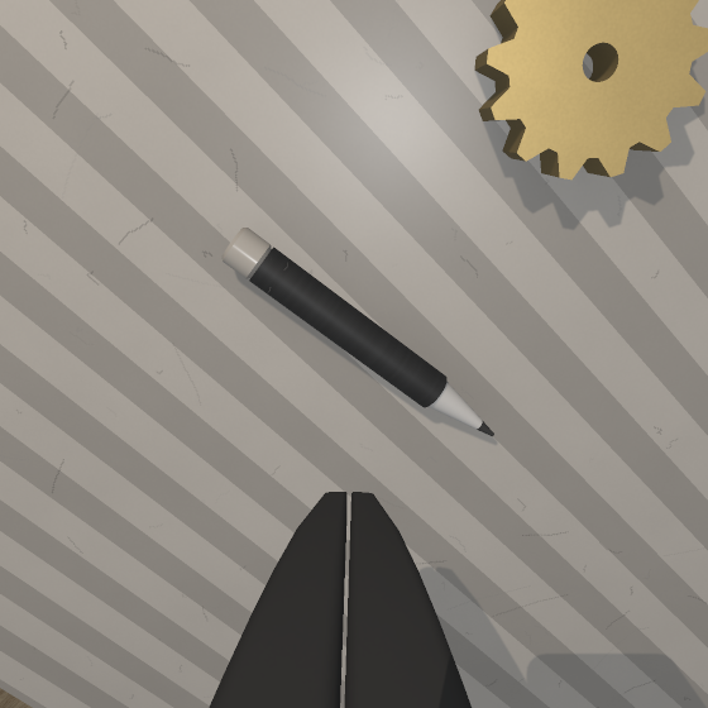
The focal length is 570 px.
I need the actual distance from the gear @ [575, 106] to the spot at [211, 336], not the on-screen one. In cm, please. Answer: 11.6cm.
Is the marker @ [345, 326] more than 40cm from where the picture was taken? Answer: No.
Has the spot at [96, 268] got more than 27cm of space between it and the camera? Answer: No.
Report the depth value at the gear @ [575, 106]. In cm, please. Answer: 13.4cm.
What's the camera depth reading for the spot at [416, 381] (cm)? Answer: 16.5cm.
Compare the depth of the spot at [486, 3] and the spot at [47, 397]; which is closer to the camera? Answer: The spot at [486, 3].
